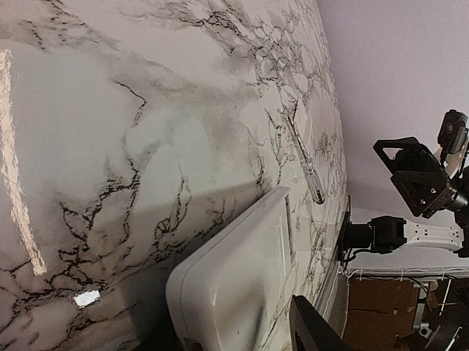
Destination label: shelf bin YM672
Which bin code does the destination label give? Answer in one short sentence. The label gives bin code YM672.
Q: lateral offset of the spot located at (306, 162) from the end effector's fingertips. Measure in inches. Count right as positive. +2.9
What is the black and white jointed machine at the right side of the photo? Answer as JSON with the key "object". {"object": "robot arm"}
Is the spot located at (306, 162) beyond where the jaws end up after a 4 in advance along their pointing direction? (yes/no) Yes
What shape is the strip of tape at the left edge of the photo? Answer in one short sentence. It is a long, thin, straight strip.
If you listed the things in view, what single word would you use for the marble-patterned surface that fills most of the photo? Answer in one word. Tabletop
